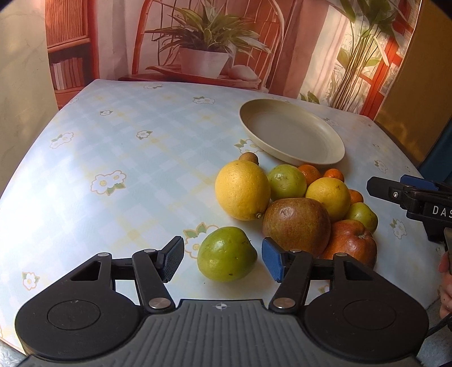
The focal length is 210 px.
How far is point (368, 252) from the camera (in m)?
0.148
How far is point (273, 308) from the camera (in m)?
0.057
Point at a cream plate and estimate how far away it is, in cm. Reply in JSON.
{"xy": [283, 129], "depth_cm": 36.0}
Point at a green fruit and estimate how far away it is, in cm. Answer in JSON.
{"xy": [226, 254], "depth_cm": 13.7}
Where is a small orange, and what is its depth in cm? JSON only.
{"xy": [332, 172], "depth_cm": 25.0}
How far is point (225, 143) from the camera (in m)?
0.310
